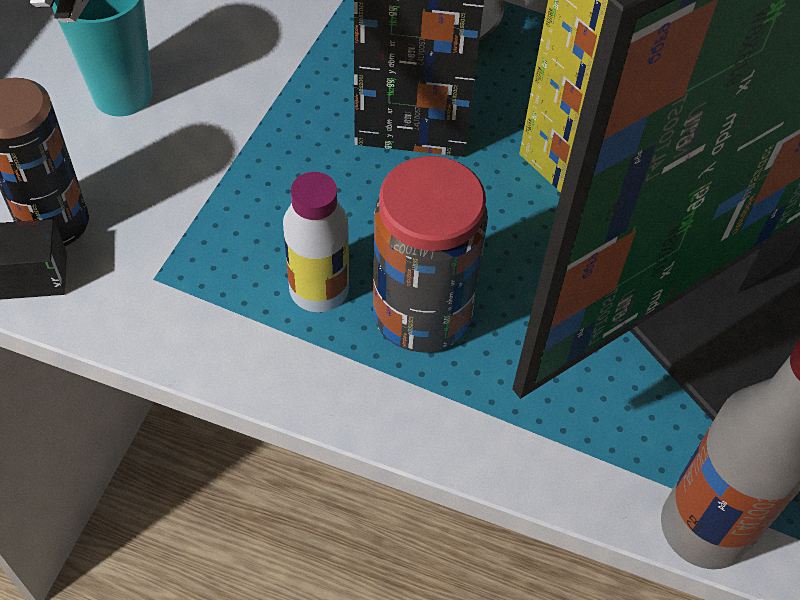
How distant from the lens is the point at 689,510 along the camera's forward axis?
0.68m

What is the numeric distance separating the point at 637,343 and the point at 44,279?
1.400ft

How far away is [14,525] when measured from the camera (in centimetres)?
135.3

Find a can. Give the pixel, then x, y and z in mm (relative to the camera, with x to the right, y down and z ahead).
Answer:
(37, 161), at (-244, -93, 750)

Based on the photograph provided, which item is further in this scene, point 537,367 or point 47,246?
point 47,246

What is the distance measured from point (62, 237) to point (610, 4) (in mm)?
525

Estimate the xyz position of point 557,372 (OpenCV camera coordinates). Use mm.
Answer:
(95, 44, 676)

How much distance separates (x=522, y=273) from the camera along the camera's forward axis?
0.83 meters

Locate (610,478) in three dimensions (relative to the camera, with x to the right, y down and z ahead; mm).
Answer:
(141, 120, 749)

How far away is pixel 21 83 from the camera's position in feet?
2.44

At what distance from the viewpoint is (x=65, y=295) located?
813 mm

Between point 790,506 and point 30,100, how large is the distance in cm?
57.0

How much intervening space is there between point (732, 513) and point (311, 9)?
57.3cm

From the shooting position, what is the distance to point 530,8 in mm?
989

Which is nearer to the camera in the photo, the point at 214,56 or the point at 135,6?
the point at 135,6

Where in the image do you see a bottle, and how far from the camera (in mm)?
[316, 244], 742 mm

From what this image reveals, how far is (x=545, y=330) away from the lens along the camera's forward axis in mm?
610

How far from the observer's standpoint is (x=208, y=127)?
90.3 centimetres

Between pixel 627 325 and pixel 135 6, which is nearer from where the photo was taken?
pixel 627 325
